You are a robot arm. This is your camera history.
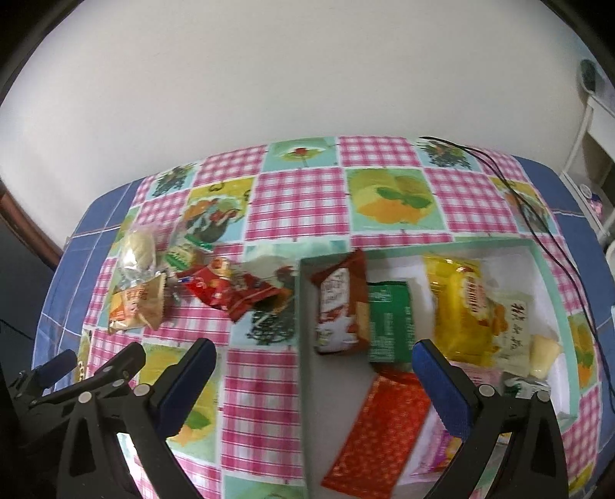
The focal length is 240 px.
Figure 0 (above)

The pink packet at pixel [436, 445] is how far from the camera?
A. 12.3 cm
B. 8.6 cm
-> A
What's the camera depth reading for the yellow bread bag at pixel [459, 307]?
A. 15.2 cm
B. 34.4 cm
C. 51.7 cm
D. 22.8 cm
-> A
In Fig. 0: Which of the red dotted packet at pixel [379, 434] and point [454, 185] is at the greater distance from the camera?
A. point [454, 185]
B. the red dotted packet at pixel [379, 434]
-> A
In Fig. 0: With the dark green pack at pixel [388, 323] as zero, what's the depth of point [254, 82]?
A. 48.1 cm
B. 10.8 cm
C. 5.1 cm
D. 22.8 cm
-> B
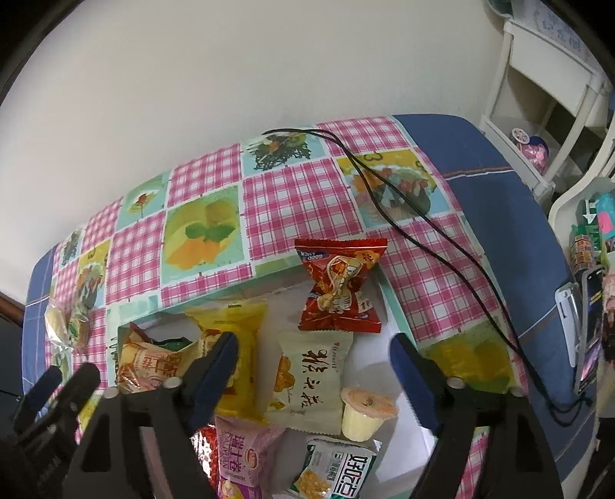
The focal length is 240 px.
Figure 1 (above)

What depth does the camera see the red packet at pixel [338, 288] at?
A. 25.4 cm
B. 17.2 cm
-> B
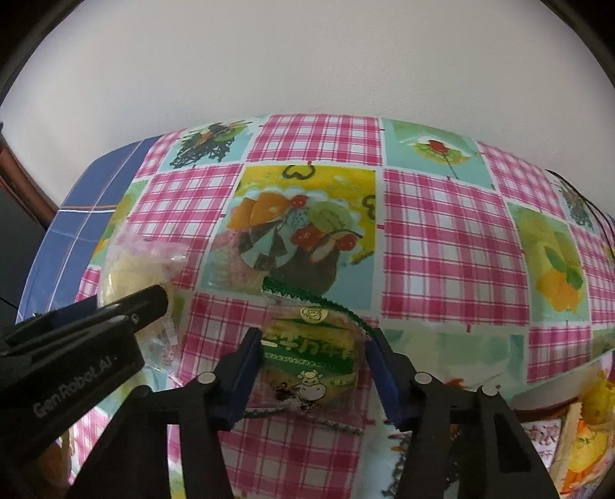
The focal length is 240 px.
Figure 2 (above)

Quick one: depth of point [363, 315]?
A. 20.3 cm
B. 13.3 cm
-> B
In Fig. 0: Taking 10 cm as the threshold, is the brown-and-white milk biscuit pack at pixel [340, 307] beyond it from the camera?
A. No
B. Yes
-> B
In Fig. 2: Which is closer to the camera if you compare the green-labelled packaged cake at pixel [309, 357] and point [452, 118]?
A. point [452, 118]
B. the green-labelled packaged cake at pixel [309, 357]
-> B
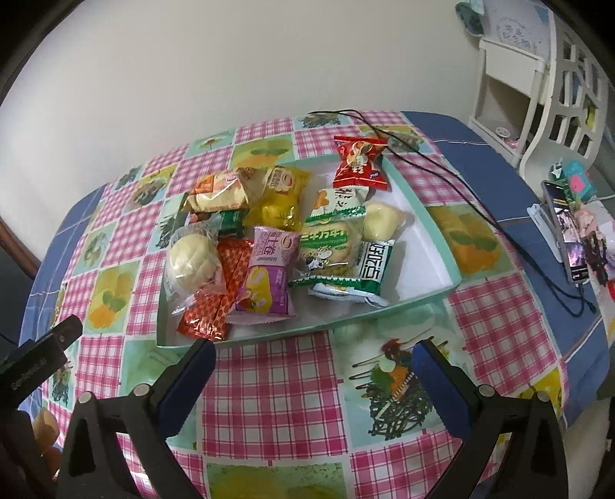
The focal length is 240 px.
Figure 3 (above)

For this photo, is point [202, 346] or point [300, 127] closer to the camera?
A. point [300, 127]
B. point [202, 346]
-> B
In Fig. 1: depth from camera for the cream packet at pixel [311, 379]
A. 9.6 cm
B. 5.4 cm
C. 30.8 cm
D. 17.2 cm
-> D
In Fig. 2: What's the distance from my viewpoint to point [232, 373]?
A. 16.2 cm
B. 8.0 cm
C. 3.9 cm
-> B
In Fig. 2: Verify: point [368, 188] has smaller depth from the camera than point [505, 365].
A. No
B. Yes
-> A
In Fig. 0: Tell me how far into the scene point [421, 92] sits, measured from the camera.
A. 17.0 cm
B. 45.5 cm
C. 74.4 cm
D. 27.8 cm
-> D
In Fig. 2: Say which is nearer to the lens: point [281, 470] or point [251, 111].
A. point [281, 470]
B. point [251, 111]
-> A
